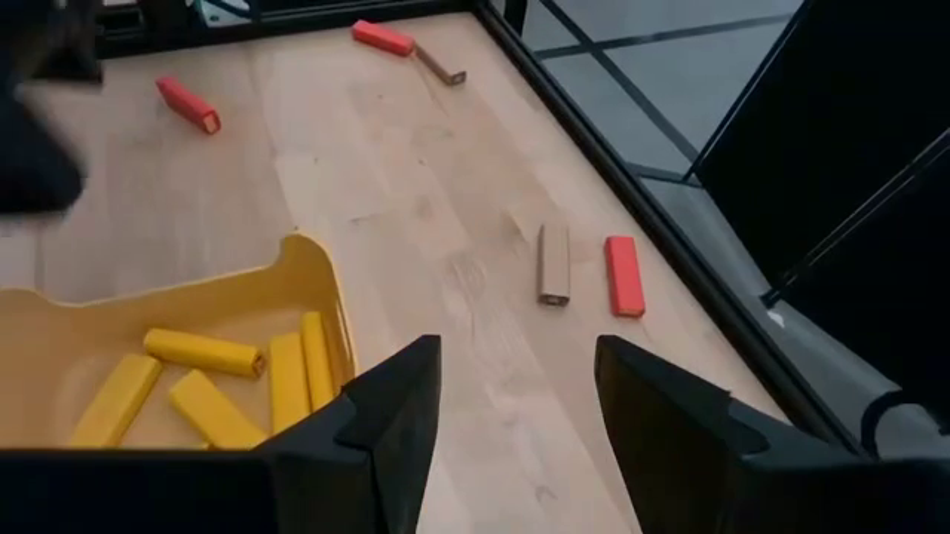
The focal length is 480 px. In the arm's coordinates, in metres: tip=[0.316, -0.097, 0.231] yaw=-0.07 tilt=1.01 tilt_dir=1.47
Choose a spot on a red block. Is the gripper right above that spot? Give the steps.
Red block: pixel (628, 304)
Spot straight below the gripper: (475, 526)
Gap right in the picture: about 0.122 m
Gap up in the picture: about 0.159 m
Picture right, in the arm's axes = (cos(yaw), sin(yaw)) = (cos(-0.07), sin(-0.07)) = (0.998, -0.070)
Picture up, in the arm's axes = (-sin(yaw), cos(yaw)) = (0.070, 0.998)
Move = gap right * picture right + gap up * picture up = 0.122 * (0.998, -0.070) + 0.159 * (0.070, 0.998) = (0.133, 0.150) m
New position = tip + move = (0.316, -0.097) + (0.133, 0.150) = (0.449, 0.053) m
Distance to move = sqrt(0.133^2 + 0.150^2) = 0.200 m
Lined up (within 0.02 m)? 0.200 >= 0.02, so no
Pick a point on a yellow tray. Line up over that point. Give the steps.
Yellow tray: pixel (64, 340)
Spot straight below the gripper: (475, 526)
Gap right in the picture: about -0.267 m
Gap up in the picture: about 0.097 m
Picture right, in the arm's axes = (cos(yaw), sin(yaw)) = (cos(-0.07), sin(-0.07)) = (0.998, -0.070)
Picture up, in the arm's axes = (-sin(yaw), cos(yaw)) = (0.070, 0.998)
Move = gap right * picture right + gap up * picture up = -0.267 * (0.998, -0.070) + 0.097 * (0.070, 0.998) = (-0.260, 0.115) m
New position = tip + move = (0.316, -0.097) + (-0.260, 0.115) = (0.056, 0.018) m
Distance to move = sqrt((-0.260)^2 + 0.115^2) = 0.284 m
Lined up already (within 0.02 m)? 0.284 >= 0.02, so no
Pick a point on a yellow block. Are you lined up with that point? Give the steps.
Yellow block: pixel (113, 408)
Spot straight below the gripper: (475, 526)
Gap right in the picture: about -0.229 m
Gap up in the picture: about 0.058 m
Picture right, in the arm's axes = (cos(yaw), sin(yaw)) = (cos(-0.07), sin(-0.07)) = (0.998, -0.070)
Picture up, in the arm's axes = (-sin(yaw), cos(yaw)) = (0.070, 0.998)
Move = gap right * picture right + gap up * picture up = -0.229 * (0.998, -0.070) + 0.058 * (0.070, 0.998) = (-0.224, 0.074) m
New position = tip + move = (0.316, -0.097) + (-0.224, 0.074) = (0.092, -0.023) m
Distance to move = sqrt((-0.224)^2 + 0.074^2) = 0.236 m
Lined up (within 0.02 m)? 0.236 >= 0.02, so no
